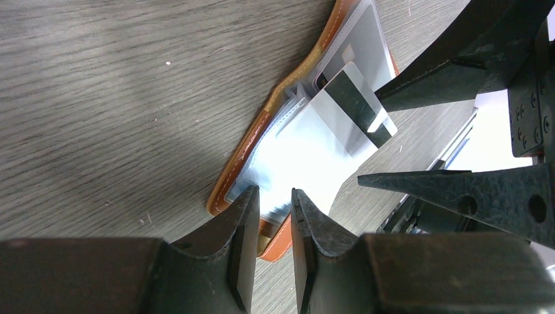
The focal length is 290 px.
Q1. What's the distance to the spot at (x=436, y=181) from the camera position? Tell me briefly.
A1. Around 12.5 centimeters.

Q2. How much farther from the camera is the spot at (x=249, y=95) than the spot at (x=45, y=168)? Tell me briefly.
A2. 5.0 centimeters behind.

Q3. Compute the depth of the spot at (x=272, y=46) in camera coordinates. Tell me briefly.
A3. Looks like 13.7 centimeters.

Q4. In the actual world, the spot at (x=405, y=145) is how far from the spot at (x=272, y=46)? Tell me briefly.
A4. Looks like 24.7 centimeters.

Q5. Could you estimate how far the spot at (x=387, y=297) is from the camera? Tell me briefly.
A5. The depth is 3.0 centimeters.

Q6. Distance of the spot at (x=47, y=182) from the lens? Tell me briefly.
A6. 8.8 centimeters.

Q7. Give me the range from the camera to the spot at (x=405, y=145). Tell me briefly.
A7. Roughly 32.9 centimeters.

